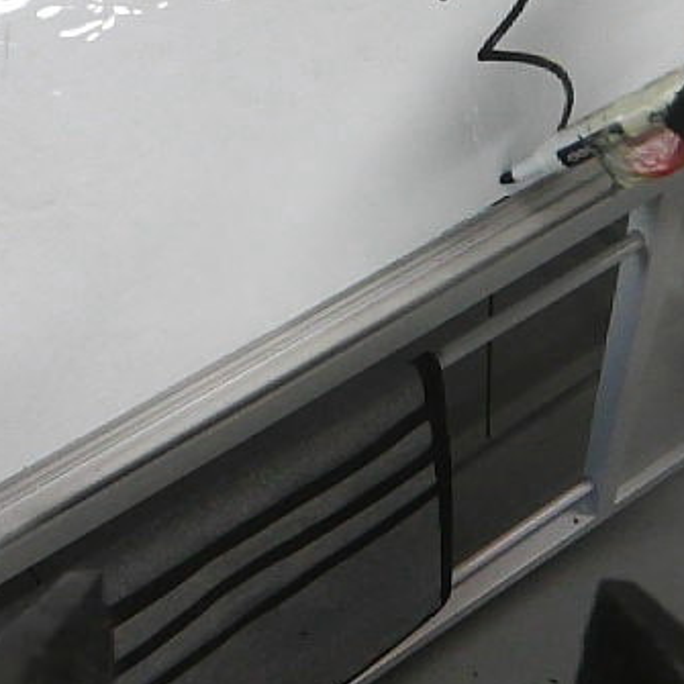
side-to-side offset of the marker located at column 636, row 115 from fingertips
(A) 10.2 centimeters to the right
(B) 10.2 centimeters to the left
A
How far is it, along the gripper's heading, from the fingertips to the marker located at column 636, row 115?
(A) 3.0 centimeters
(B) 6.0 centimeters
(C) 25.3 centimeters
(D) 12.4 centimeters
C
